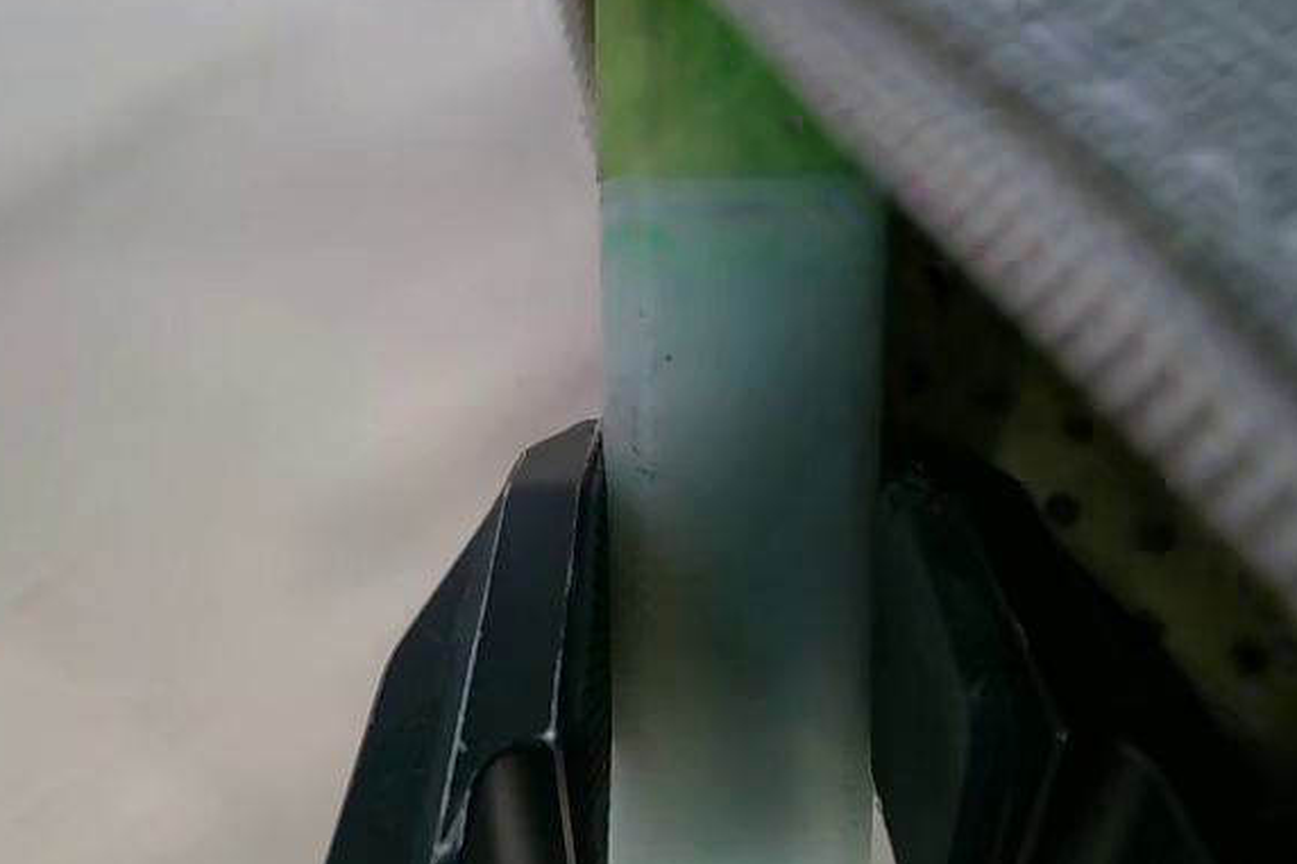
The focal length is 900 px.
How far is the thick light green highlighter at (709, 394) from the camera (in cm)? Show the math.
True size ≈ 2.4 cm
Opposite edges: (609, 397), (881, 390)
Size in the image = √((881 − 609)² + (397 − 390)²) = 272 px
Depth = focal length × true size ÷ size in the image = 900 × 2.4 ÷ 272 = 7.9 cm
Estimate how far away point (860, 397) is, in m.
0.077
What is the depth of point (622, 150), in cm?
7.5
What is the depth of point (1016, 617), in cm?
6.1
